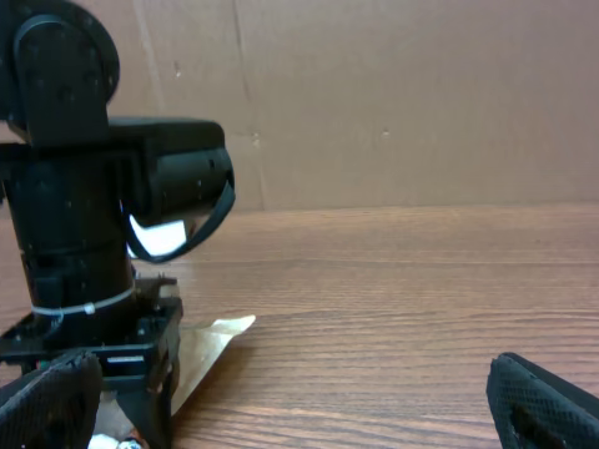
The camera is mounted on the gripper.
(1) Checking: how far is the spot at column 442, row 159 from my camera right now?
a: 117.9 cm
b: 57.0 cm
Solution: b
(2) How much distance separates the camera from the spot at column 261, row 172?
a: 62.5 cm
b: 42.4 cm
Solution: a
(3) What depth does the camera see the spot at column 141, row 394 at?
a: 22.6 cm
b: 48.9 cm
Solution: a
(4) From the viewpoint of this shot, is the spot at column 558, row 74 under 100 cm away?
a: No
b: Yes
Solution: b
